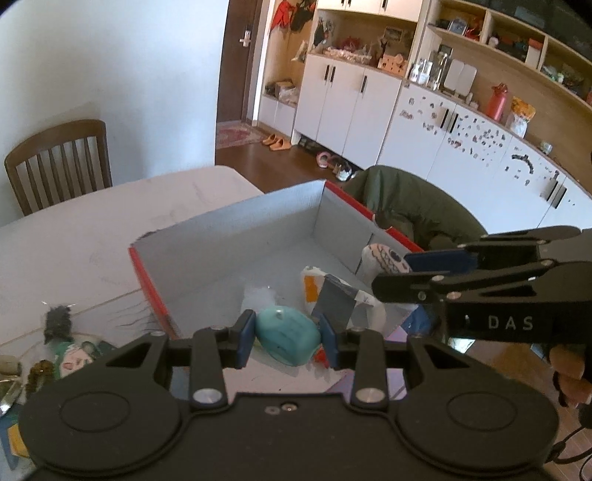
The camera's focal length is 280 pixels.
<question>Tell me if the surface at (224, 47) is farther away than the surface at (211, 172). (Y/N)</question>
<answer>Y</answer>
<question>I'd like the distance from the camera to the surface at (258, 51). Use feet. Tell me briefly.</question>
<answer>7.6 ft from the camera.</answer>
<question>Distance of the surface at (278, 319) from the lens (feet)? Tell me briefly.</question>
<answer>0.5 ft from the camera.</answer>
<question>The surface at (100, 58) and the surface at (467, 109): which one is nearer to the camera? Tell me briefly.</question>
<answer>I'd say the surface at (100, 58).</answer>
